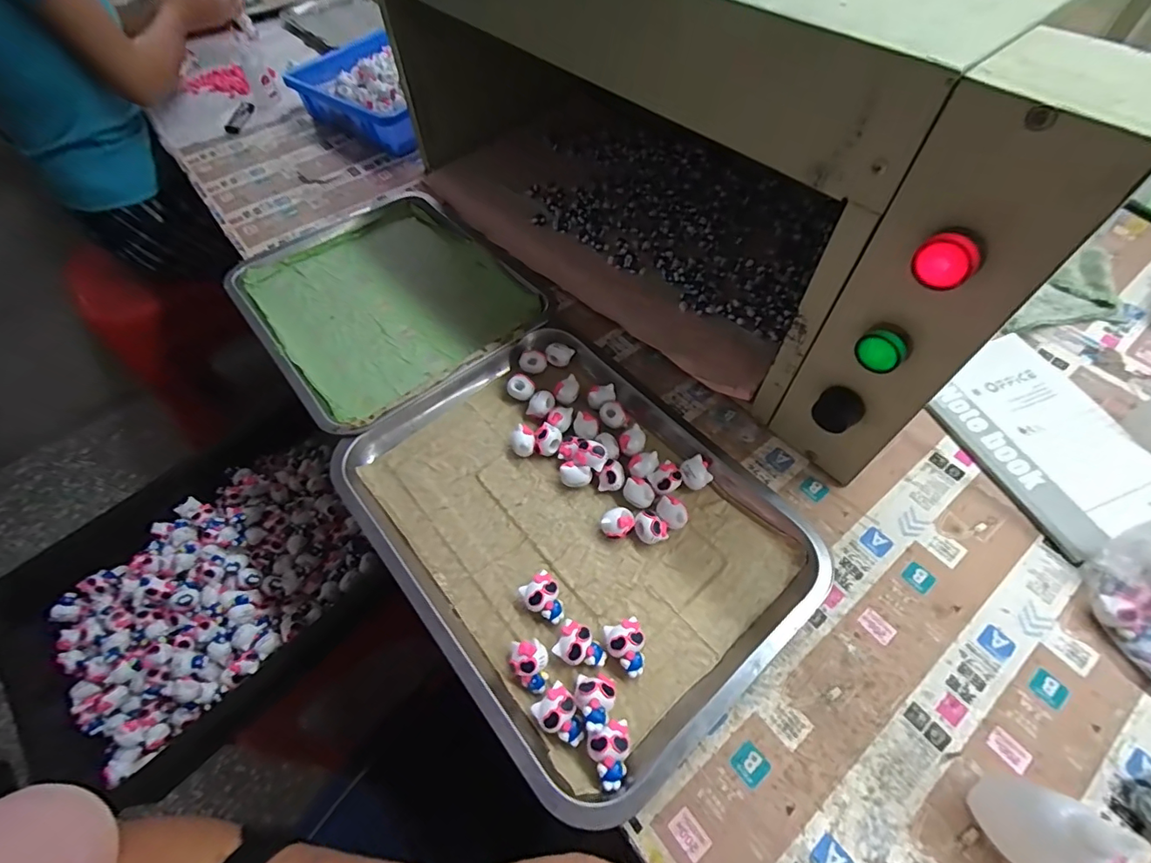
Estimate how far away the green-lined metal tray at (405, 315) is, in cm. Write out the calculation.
Opposite edges: (284, 376), (490, 251)
True size ≈ 27.4 cm
Size in pixels = √((490 - 284)² + (376 - 251)²) = 241 px
Focal length ≈ 500 px
Distance = focal length · true size / size in pixels = 500 · 27.4 / 241 = 56.8 cm
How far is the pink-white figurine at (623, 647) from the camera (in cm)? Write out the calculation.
Opposite edges: (631, 616), (631, 678)
True size ≈ 4.2 cm
Size in pixels = 678 - 616 = 62 px
Distance = focal length · true size / size in pixels = 500 · 4.2 / 62 = 33.9 cm
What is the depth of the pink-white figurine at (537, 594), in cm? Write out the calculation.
Opposite edges: (529, 580), (561, 619)
True size ≈ 3.6 cm
Size in pixels = √((561 - 529)² + (619 - 580)²) = 50 px
Distance = focal length · true size / size in pixels = 500 · 3.6 / 50 = 36.0 cm
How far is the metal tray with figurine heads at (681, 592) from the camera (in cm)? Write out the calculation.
Opposite edges: (477, 360), (716, 726)
True size ≈ 34.7 cm
Size in pixels = √((716 - 477)² + (726 - 360)²) = 437 px
Distance = focal length · true size / size in pixels = 500 · 34.7 / 437 = 39.7 cm
